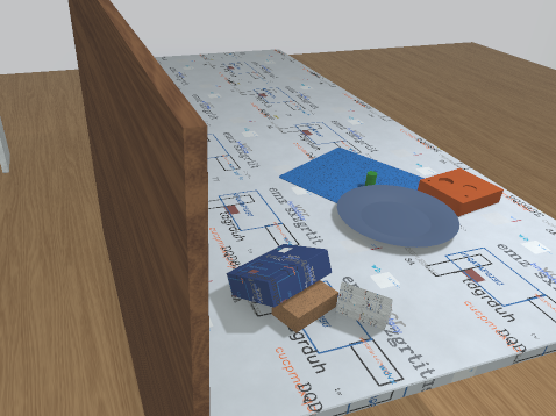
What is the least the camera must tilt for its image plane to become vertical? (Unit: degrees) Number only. 31
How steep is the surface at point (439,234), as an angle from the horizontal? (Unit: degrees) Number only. 15
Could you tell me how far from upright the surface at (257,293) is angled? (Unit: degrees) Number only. 0
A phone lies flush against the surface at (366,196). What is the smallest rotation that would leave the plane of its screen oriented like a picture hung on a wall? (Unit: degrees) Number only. 75
